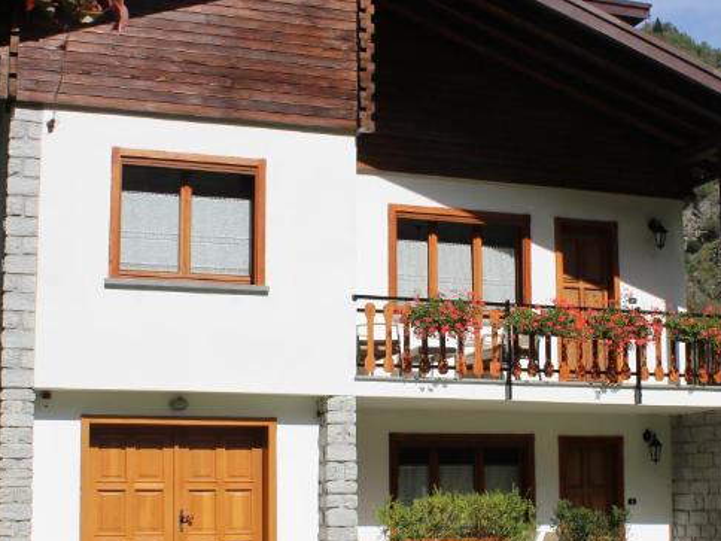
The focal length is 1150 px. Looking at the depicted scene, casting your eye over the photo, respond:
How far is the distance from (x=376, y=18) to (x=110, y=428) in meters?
5.99

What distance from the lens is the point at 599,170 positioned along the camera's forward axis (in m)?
14.8

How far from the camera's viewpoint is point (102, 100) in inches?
460

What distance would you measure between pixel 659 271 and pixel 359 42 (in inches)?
203

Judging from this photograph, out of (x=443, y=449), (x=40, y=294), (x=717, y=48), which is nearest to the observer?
(x=40, y=294)

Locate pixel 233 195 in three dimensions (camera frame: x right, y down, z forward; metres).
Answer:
(-1.33, -0.77, 12.17)

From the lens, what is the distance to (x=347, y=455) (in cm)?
1174

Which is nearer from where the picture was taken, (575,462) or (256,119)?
(256,119)

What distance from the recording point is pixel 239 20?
12312 mm

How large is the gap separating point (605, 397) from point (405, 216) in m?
3.20

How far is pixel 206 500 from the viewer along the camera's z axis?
1177 centimetres

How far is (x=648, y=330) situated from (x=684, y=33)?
53.9 metres

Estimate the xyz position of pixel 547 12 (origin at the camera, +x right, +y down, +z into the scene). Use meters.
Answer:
(2.20, -3.01, 13.68)

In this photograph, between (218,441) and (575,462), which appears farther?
(575,462)

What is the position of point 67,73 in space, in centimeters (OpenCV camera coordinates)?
(-289, -193, 1162)

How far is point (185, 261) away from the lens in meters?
11.8

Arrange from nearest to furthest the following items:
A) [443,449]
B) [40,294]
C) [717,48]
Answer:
[40,294]
[443,449]
[717,48]

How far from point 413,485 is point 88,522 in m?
4.16

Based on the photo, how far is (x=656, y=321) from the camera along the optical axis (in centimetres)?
1347

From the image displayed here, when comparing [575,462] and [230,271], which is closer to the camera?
[230,271]

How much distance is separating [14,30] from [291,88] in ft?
9.21

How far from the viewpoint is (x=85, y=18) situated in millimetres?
3856

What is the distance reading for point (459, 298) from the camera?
12886 mm
